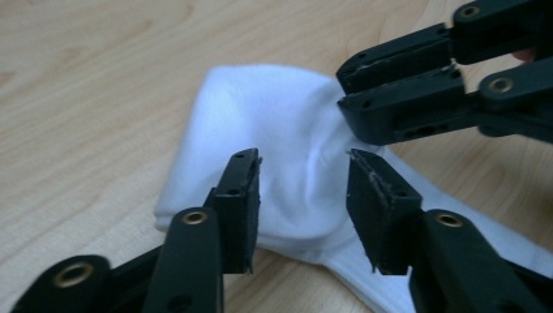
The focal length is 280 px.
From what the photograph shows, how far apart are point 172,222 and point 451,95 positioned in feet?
0.287

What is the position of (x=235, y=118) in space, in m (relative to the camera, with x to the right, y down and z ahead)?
(-0.020, -0.019, 0.139)

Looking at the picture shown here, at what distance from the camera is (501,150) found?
0.178 metres

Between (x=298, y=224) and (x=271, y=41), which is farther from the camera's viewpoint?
(x=271, y=41)

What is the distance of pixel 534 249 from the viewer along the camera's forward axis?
14.5 cm

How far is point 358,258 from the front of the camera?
126mm

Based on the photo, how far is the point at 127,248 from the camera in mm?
120

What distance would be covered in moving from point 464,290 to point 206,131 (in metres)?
0.109

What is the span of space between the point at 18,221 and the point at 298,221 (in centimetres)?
11.8

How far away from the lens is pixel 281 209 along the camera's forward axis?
0.114 meters

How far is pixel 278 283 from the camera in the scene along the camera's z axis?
12.1 centimetres

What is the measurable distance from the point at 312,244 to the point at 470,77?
0.605 ft

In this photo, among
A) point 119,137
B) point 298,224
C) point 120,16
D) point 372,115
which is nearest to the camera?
point 372,115

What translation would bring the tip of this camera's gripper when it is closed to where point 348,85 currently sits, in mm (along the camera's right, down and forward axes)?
(20, -37, 4)

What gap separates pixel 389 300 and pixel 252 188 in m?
0.089

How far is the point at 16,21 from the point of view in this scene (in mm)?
174

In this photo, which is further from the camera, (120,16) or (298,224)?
(120,16)

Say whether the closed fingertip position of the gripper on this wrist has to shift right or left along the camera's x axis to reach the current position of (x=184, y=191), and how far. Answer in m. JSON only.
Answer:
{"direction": "left", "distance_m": 0.046}

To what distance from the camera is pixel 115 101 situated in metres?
0.156

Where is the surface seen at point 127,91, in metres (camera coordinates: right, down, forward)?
(-0.085, -0.037, 0.160)

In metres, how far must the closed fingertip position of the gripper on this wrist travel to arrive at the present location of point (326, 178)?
0.016

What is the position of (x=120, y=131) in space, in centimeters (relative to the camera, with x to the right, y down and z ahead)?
(-8.2, -1.3, 14.7)

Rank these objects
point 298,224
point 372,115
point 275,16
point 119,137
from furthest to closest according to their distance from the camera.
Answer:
point 275,16, point 119,137, point 298,224, point 372,115

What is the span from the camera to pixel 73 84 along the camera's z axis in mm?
157

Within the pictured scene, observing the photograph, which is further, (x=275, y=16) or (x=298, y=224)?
(x=275, y=16)

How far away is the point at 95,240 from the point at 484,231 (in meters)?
0.188

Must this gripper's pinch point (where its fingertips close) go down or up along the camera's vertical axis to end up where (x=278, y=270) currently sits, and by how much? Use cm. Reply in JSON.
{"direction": "down", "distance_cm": 4.3}
